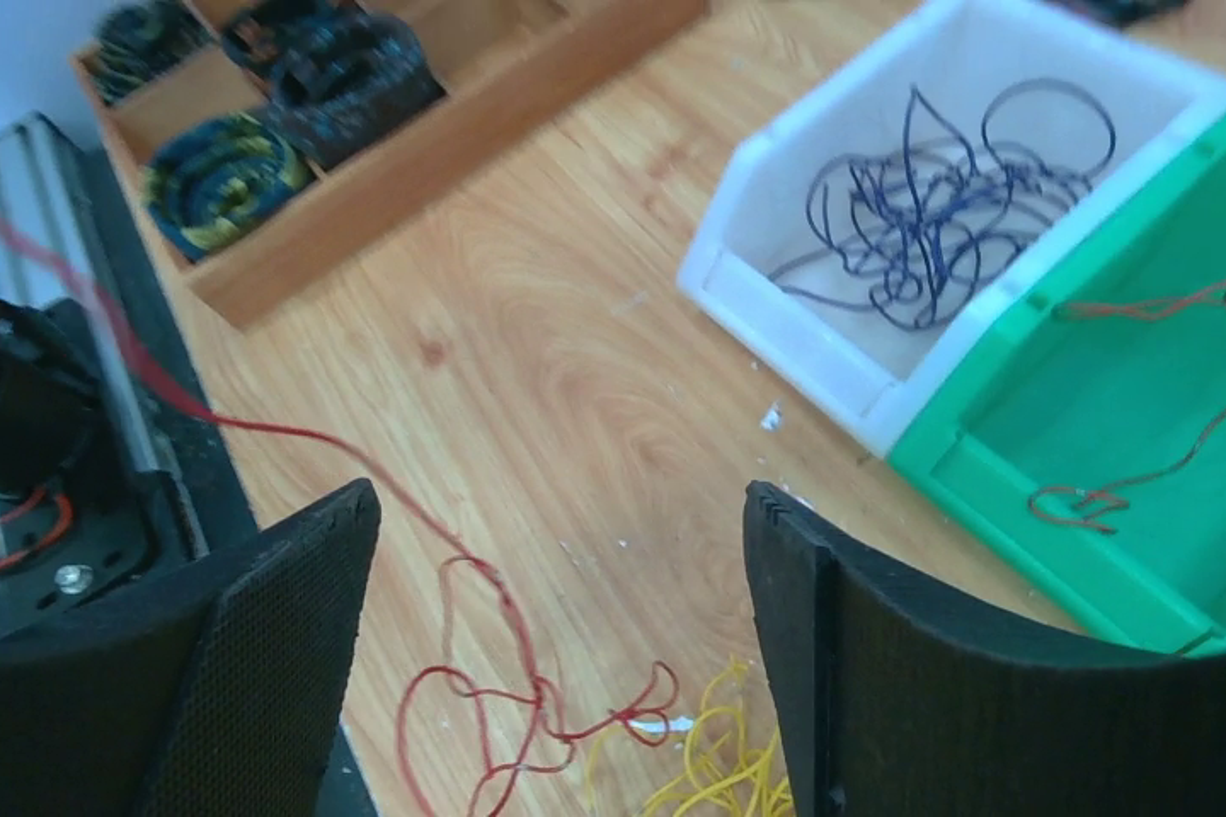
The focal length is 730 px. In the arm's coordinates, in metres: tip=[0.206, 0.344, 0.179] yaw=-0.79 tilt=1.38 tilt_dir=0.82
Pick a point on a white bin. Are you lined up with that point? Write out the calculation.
White bin: at (971, 46)
Spot straight below the gripper: (650, 652)
Offset right in the picture ≈ 0.159 m
Offset up in the picture ≈ 0.242 m
Picture right, in the arm's axes = (cos(yaw), sin(yaw)) = (cos(-0.79), sin(-0.79)) = (0.704, -0.710)
Picture up, in the arm's axes = (-sin(yaw), cos(yaw)) = (0.710, 0.704)
Move = offset right × picture right + offset up × picture up = 0.159 × (0.704, -0.710) + 0.242 × (0.710, 0.704) = (0.284, 0.057) m
New position = tip + move = (0.206, 0.344) + (0.284, 0.057) = (0.490, 0.401) m
Distance to move = √(0.284² + 0.057²) = 0.290 m
Lined up (within 0.02 m)? 0.290 ≥ 0.02, so no
